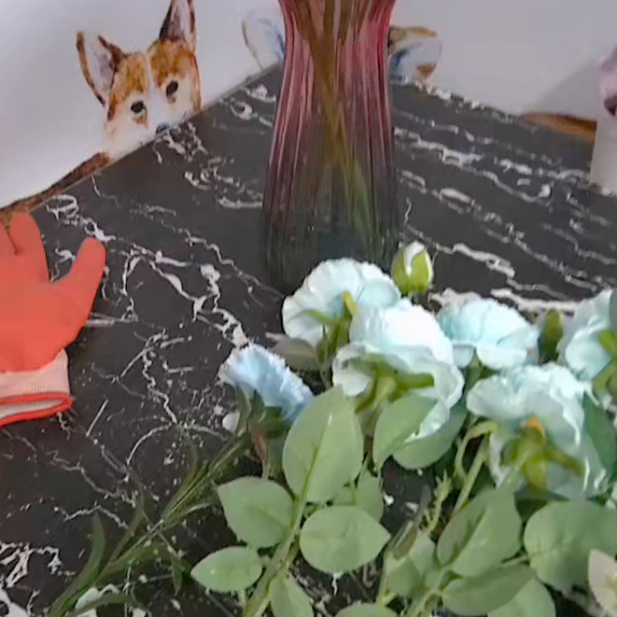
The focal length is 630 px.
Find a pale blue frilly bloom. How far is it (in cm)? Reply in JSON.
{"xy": [397, 336], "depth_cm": 33.3}
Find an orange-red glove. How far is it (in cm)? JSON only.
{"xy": [10, 320], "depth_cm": 42.8}
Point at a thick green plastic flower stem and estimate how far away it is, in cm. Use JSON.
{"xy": [421, 605], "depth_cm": 27.9}
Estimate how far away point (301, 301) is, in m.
0.401
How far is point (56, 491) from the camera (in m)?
0.371
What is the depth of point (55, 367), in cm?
42.2
